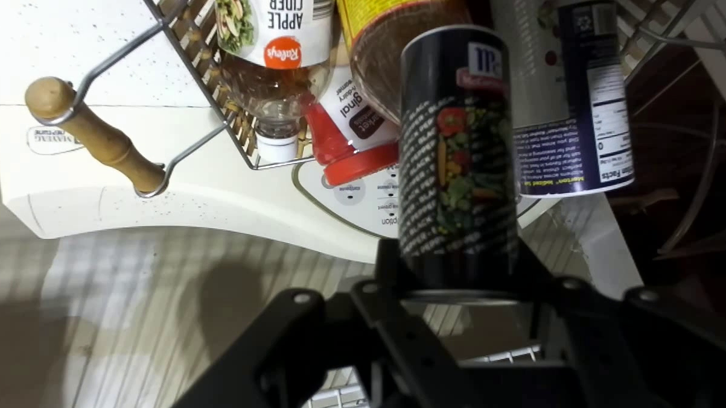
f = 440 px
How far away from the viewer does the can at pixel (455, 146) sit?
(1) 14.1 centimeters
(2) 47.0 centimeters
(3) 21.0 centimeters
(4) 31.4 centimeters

1

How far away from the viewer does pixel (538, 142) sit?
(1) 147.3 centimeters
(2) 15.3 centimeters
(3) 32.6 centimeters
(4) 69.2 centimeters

3

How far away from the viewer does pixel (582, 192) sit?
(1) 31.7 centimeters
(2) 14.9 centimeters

1

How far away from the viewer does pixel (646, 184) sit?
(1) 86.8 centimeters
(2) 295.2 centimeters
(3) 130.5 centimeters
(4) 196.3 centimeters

2

